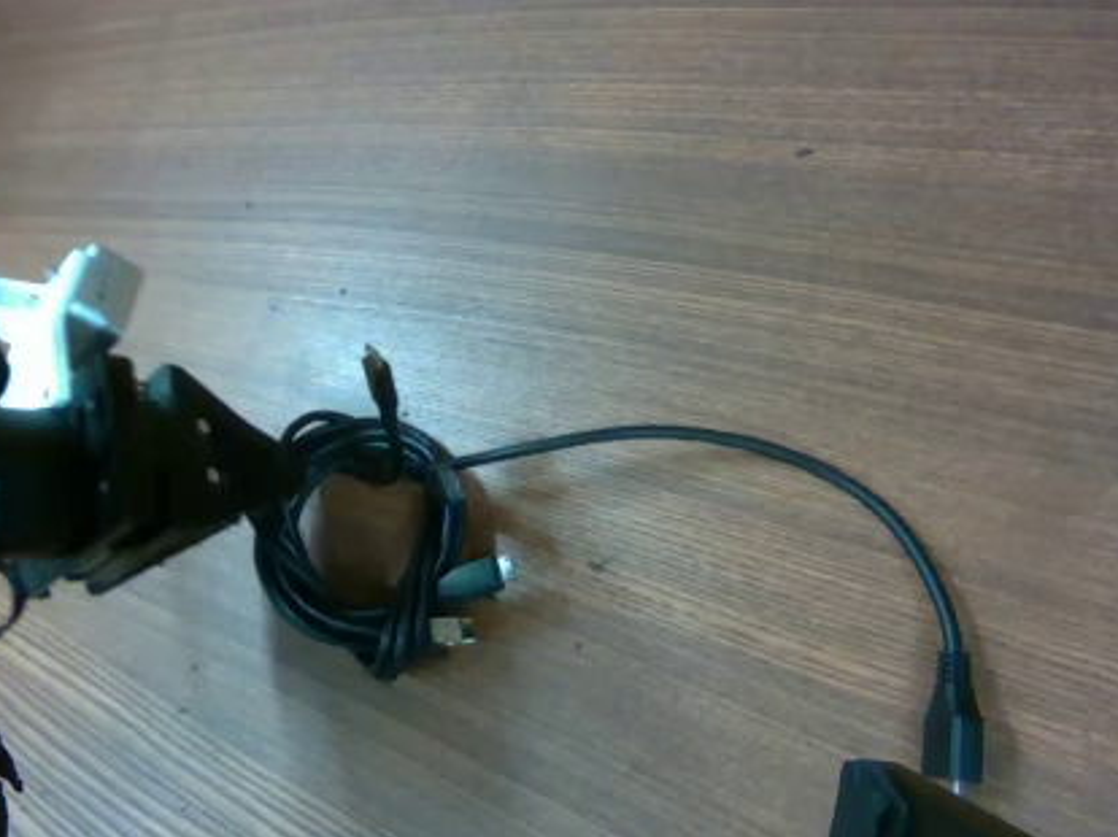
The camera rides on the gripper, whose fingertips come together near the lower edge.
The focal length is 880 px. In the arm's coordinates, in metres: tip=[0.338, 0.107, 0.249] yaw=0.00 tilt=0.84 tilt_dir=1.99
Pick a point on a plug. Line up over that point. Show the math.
Plug: at (954, 735)
Where the gripper would land: (730, 783)
Error right in the image ≈ 0.074 m
Error up in the image ≈ 0.015 m
Image right, in the arm's axes = (cos(yaw), sin(yaw)) = (cos(0.00), sin(0.00)) = (1.000, 0.000)
Image up, in the arm's axes = (-sin(yaw), cos(yaw)) = (0.000, 1.000)
Move = error right × image right + error up × image up = 0.074 × (1.000, 0.000) + 0.015 × (0.000, 1.000) = (0.074, 0.015) m
New position = tip + move = (0.338, 0.107) + (0.074, 0.015) = (0.412, 0.122) m
Distance to move = √(0.074² + 0.015²) = 0.076 m
Lined up before the move (within 0.02 m)? 0.076 ≥ 0.02, so no
